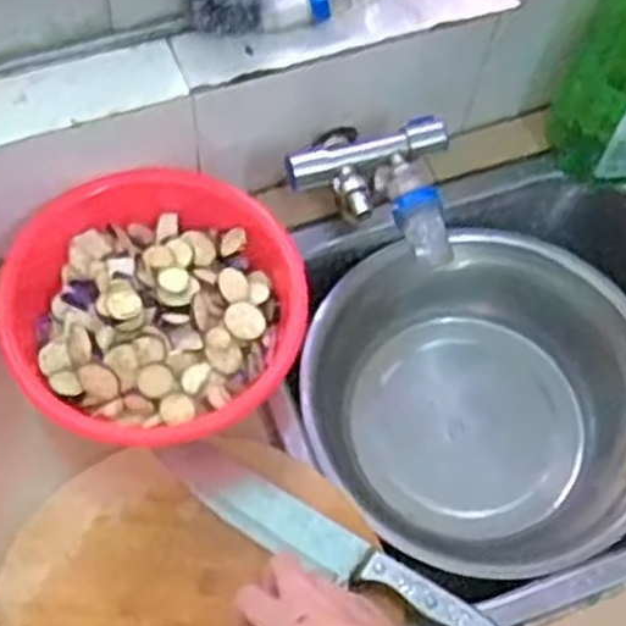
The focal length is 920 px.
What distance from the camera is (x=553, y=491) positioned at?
2.698ft

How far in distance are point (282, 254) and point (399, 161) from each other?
113 mm

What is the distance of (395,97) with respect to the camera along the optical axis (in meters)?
0.802

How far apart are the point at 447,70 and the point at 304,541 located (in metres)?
0.407

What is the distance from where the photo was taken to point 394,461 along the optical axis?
876 mm

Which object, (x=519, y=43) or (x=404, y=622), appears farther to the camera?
(x=519, y=43)

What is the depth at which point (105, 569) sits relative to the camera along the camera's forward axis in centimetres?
67.2

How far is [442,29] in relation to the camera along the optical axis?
755 mm

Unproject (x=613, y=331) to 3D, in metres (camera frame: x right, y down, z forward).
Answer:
(0.265, 0.017, 0.832)

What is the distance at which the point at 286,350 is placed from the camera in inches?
27.04

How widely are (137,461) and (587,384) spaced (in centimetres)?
41.2

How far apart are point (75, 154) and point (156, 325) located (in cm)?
16.3

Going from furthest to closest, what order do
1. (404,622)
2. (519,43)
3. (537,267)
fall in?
(537,267) > (519,43) > (404,622)

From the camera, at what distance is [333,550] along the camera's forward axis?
668 mm

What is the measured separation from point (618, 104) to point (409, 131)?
0.593 feet

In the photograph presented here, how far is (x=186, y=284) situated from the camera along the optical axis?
701mm

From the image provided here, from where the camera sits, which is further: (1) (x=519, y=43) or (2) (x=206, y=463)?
(1) (x=519, y=43)

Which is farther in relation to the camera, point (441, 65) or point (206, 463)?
point (441, 65)

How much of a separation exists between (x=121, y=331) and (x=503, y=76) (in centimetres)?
39.6

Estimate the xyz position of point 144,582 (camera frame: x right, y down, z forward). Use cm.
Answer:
(-12.6, 20.2, 67.5)

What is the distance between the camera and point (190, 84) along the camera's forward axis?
0.696 meters

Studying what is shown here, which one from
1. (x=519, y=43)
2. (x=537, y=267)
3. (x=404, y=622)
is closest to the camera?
(x=404, y=622)

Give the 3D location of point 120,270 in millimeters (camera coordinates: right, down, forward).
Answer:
(-149, -33, 711)
